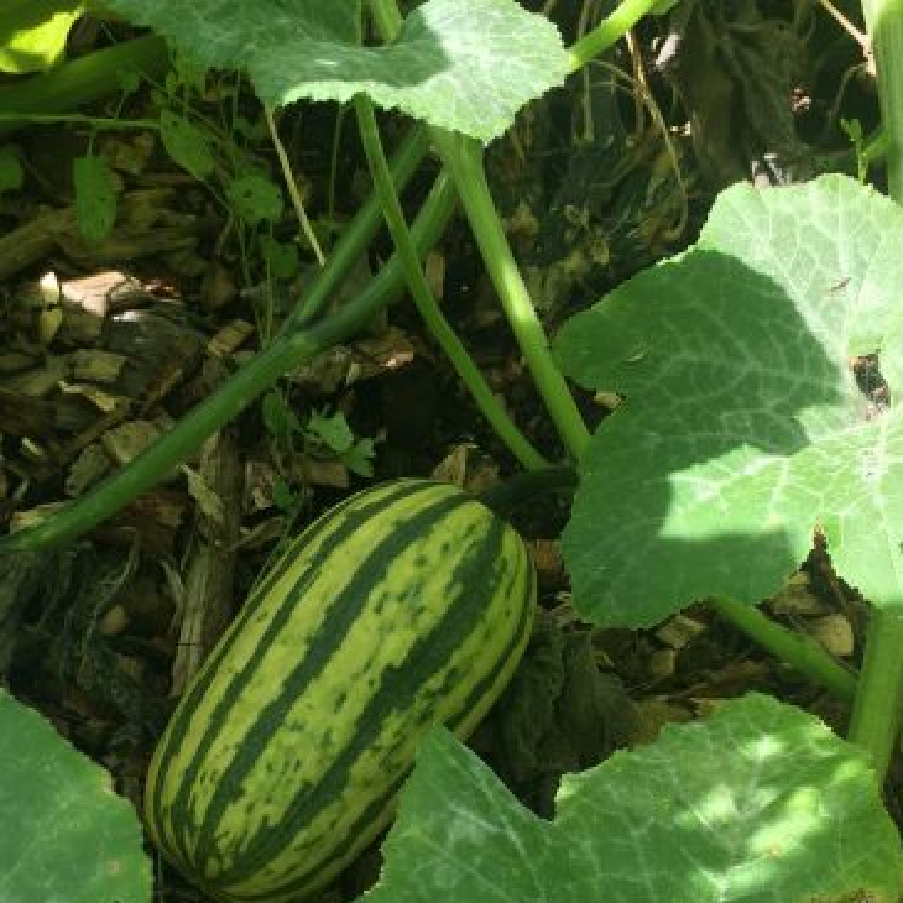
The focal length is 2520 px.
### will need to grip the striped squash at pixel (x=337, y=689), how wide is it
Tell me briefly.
Looks like 8.1 cm.

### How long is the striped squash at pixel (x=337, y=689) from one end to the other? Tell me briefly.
About 17.6 cm, I think.

